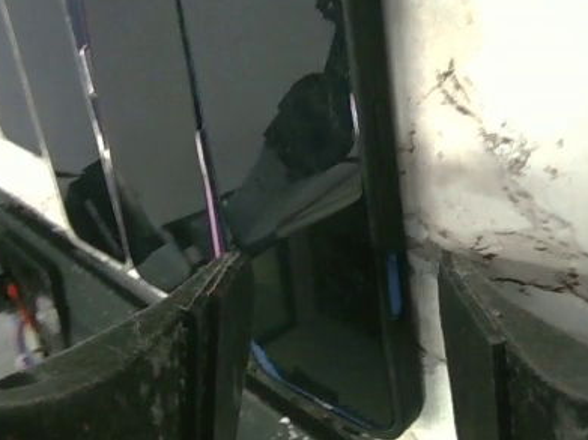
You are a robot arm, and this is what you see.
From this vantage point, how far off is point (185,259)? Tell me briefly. Point (185,259) has a depth from the camera of 23.8 centimeters.
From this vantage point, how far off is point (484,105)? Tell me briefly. Point (484,105) has a depth from the camera of 12.5 centimeters.
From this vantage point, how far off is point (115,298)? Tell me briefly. Point (115,298) has a depth from the camera of 34.5 centimeters.
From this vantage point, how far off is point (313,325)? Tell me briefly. Point (313,325) has a depth from the camera of 18.4 centimeters.
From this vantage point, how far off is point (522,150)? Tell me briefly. Point (522,150) has a depth from the camera of 12.2 centimeters.
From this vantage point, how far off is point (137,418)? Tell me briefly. Point (137,418) has a depth from the camera of 8.8 centimeters.
